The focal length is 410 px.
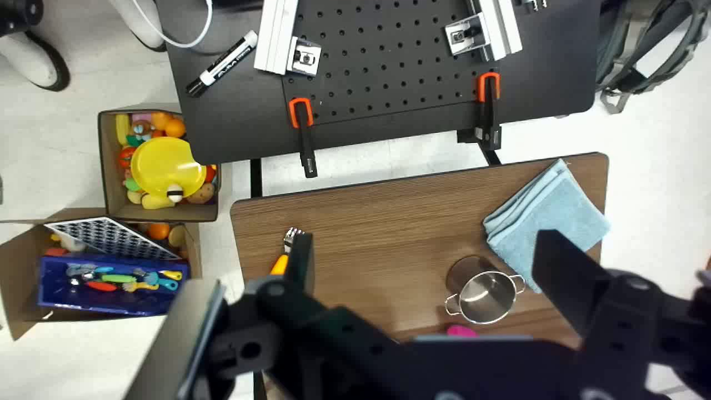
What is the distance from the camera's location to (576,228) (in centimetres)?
72.9

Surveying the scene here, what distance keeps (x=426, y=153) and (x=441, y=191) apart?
786mm

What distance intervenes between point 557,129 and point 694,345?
1.609 metres

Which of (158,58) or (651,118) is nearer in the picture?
(158,58)

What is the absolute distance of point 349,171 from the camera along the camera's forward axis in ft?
4.719

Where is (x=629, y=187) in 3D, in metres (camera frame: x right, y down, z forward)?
(1.107, -0.057, 1.656)

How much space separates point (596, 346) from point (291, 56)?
552mm

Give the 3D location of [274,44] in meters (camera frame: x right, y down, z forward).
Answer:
(-0.112, -0.214, 0.554)

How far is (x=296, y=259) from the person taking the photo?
0.435ft

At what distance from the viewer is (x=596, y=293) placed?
4.83 inches

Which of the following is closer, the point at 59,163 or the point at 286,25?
the point at 286,25

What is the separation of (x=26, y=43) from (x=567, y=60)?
1344mm

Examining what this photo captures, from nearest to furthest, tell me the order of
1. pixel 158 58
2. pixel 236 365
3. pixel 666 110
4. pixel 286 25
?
pixel 236 365
pixel 286 25
pixel 158 58
pixel 666 110

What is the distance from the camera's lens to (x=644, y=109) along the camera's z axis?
5.117ft

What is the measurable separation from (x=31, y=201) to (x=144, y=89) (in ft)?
1.744

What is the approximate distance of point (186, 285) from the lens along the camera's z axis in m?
0.111

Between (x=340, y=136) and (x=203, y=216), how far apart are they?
2.522ft

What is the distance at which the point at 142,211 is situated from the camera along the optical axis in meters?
1.165

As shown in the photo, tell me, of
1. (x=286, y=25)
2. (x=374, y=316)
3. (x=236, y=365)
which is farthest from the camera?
(x=374, y=316)

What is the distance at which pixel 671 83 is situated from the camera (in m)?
1.539

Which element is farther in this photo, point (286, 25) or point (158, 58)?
point (158, 58)

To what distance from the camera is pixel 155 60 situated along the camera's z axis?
48.98 inches

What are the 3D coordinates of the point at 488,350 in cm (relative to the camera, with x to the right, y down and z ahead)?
(3.0, 3.4, 9.1)
